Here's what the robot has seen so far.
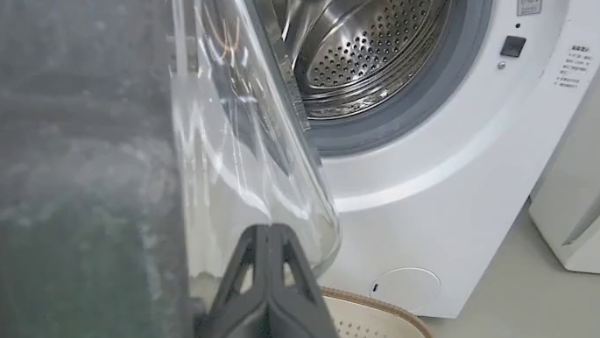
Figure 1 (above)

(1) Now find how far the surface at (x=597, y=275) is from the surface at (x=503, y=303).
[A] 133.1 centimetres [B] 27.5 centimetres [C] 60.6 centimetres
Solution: [B] 27.5 centimetres
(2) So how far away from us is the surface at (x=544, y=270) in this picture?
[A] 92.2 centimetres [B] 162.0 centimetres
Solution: [A] 92.2 centimetres
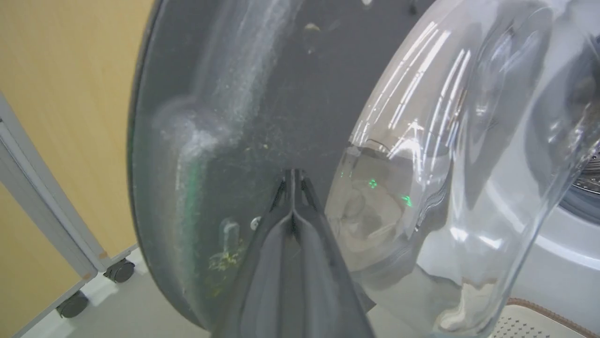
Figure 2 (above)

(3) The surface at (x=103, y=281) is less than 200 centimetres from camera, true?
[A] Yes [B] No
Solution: [A] Yes
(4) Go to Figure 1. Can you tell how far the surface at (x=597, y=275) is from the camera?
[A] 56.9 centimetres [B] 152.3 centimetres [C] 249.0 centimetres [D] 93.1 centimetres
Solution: [D] 93.1 centimetres
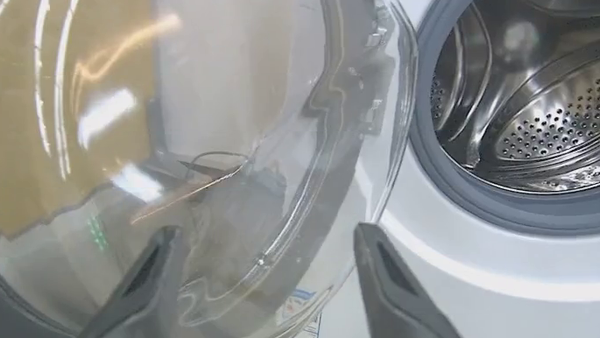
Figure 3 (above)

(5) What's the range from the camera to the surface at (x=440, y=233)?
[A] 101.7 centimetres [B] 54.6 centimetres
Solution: [B] 54.6 centimetres
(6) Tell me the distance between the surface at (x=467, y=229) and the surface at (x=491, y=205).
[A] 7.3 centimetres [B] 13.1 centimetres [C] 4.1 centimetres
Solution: [C] 4.1 centimetres
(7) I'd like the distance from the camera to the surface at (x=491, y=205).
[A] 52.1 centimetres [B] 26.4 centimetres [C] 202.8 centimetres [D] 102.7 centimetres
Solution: [A] 52.1 centimetres
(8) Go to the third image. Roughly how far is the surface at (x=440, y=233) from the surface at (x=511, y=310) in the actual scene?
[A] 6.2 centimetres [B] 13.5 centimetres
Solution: [B] 13.5 centimetres
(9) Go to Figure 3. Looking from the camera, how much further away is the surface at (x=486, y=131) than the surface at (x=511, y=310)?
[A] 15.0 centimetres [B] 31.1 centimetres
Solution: [B] 31.1 centimetres
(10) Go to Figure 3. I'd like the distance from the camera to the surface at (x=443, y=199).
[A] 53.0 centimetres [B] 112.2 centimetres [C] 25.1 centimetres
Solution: [A] 53.0 centimetres
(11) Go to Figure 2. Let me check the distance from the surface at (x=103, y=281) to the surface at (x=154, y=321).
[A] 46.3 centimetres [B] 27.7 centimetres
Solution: [B] 27.7 centimetres
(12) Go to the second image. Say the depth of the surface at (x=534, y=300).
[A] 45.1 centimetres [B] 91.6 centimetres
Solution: [A] 45.1 centimetres
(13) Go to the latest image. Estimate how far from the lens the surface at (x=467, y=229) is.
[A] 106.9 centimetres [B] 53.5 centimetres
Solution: [B] 53.5 centimetres
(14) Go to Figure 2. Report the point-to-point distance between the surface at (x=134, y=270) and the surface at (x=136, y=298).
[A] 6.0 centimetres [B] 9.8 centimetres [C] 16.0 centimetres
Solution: [B] 9.8 centimetres
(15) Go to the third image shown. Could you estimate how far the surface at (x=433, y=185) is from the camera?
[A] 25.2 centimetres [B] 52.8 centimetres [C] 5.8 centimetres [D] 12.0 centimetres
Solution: [B] 52.8 centimetres
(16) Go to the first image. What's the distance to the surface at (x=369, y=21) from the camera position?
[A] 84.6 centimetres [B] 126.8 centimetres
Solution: [A] 84.6 centimetres
